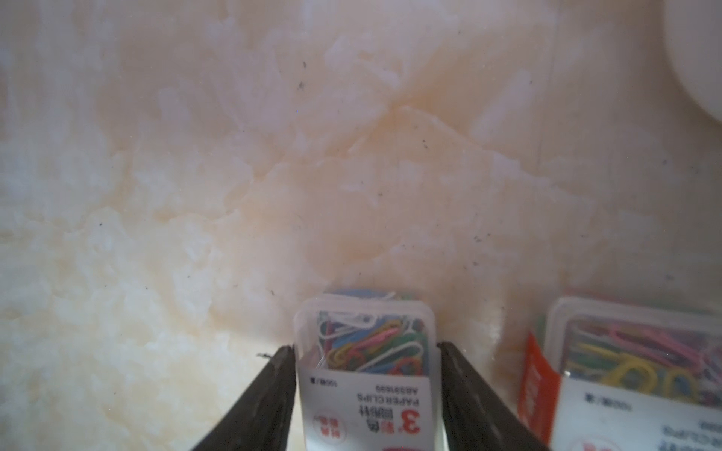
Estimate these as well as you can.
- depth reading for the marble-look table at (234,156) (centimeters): 11.7
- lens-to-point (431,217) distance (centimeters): 9.9
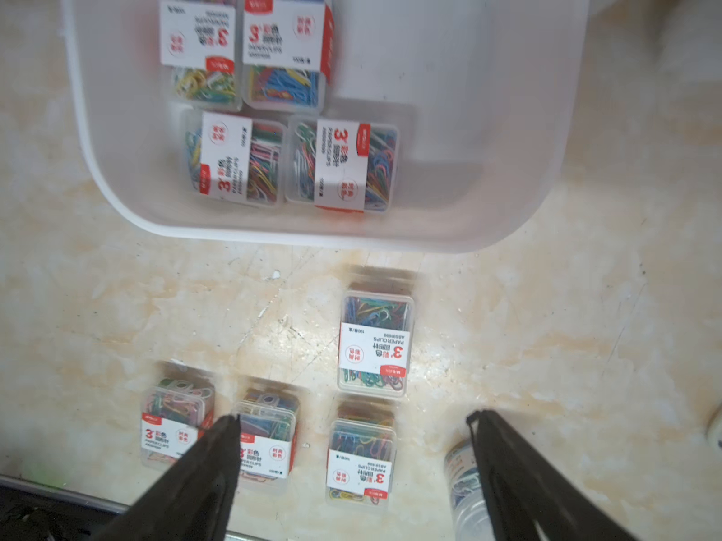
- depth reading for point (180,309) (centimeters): 25.0
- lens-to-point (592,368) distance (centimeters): 22.9
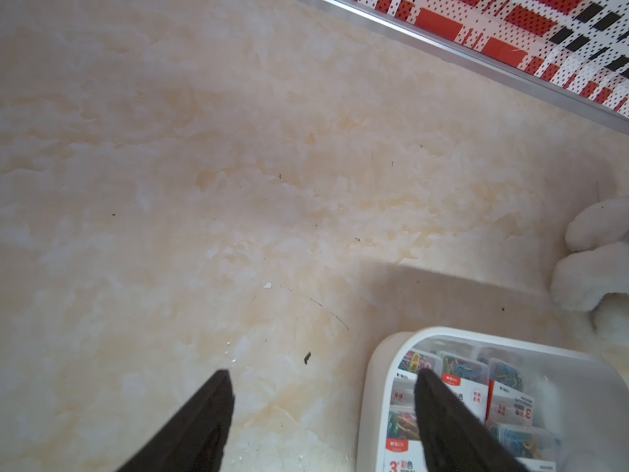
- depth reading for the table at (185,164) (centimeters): 25.1
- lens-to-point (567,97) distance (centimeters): 39.9
